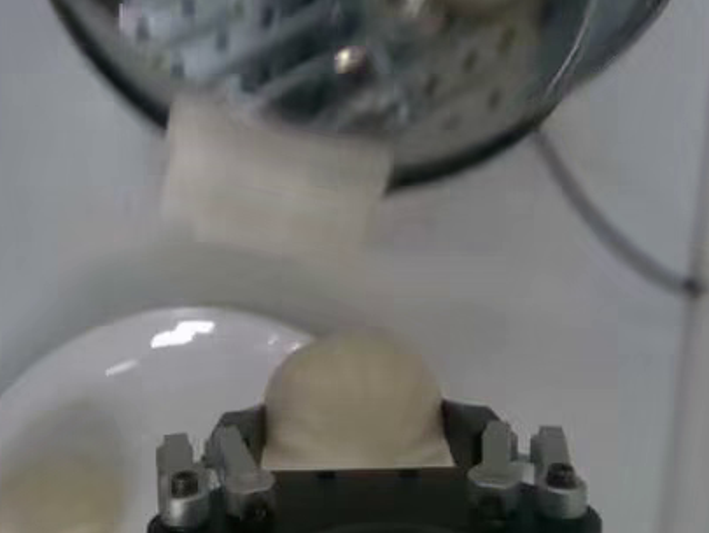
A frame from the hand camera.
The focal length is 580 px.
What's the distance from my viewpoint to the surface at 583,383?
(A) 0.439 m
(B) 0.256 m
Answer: A
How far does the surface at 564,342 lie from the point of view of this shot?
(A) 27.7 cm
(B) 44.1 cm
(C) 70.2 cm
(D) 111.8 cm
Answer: B
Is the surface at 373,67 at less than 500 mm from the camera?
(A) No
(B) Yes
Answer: B
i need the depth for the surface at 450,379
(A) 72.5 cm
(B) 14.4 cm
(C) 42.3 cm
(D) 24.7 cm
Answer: C
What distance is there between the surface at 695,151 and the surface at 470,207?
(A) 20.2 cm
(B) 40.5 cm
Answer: A
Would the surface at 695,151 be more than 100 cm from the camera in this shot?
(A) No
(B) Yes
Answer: A
